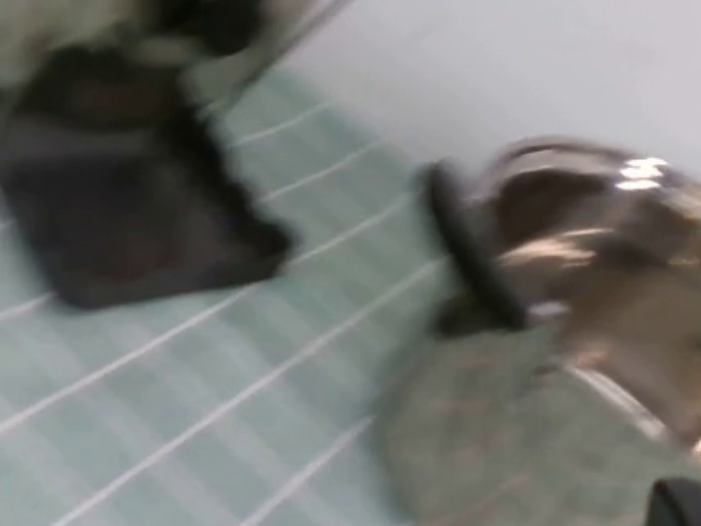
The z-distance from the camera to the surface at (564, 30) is 0.604 metres.
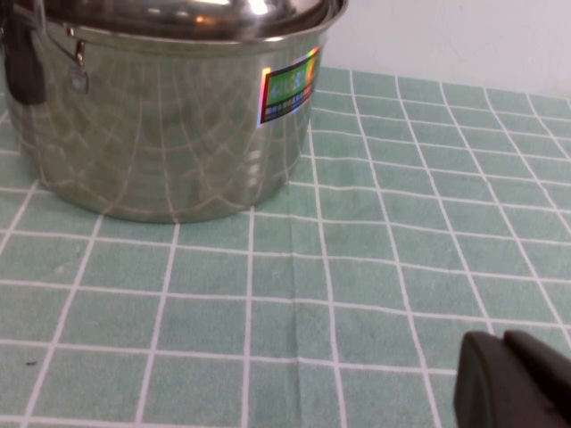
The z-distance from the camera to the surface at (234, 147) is 0.336 metres.
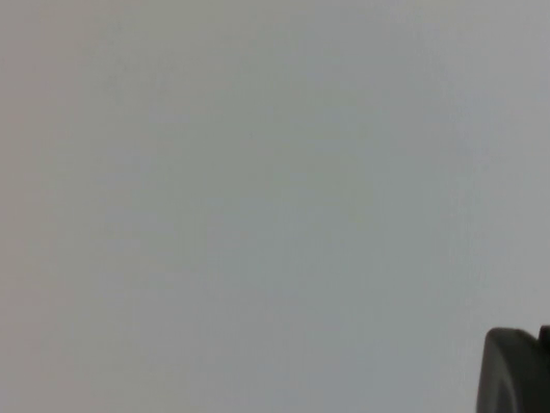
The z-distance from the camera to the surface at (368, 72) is 0.530 metres.
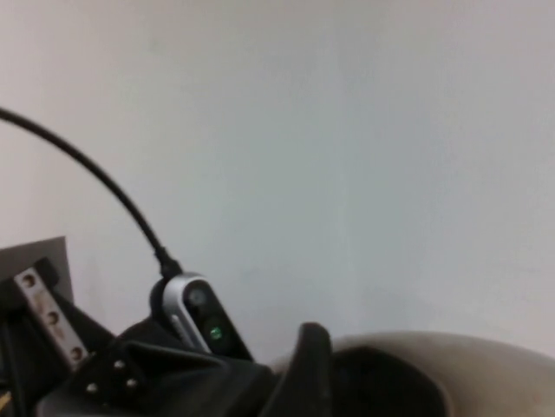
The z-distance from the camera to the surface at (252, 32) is 0.652 metres.
